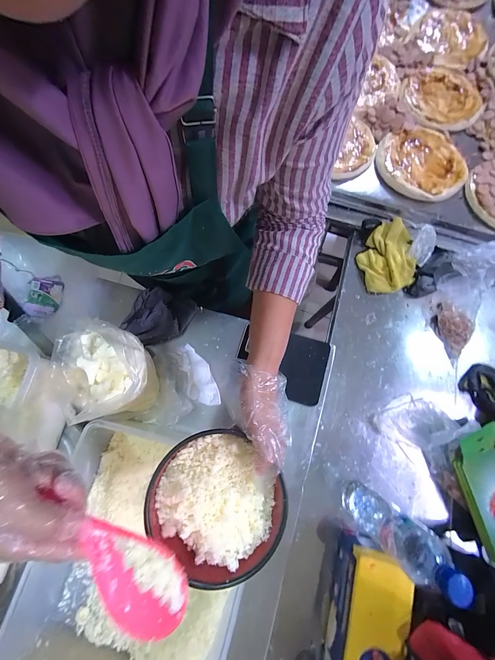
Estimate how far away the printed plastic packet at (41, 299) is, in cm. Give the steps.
Opposite edges: (43, 277), (43, 317)
Physical span ≈ 8.4 cm
Span in pixels = 317 - 277 = 40 px
Focal length ≈ 260 px
Depth = focal length × physical span / span in pixels = 260 × 8.4 / 40 = 54.6 cm
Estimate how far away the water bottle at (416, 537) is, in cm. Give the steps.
Opposite edges: (346, 485), (472, 602)
Physical span ≈ 26.5 cm
Span in pixels = √((472 - 346)² + (602 - 485)²) = 172 px
Depth = focal length × physical span / span in pixels = 260 × 26.5 / 172 = 40.1 cm
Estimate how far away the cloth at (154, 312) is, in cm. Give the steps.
Opposite edges: (176, 294), (144, 346)
Physical span ≈ 12.4 cm
Span in pixels = √((176 - 144)² + (346 - 294)²) = 61 px
Depth = focal length × physical span / span in pixels = 260 × 12.4 / 61 = 52.9 cm
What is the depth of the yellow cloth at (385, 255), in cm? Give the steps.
Opposite edges: (386, 221), (386, 293)
Physical span ≈ 16.7 cm
Span in pixels = 293 - 221 = 72 px
Depth = focal length × physical span / span in pixels = 260 × 16.7 / 72 = 60.3 cm
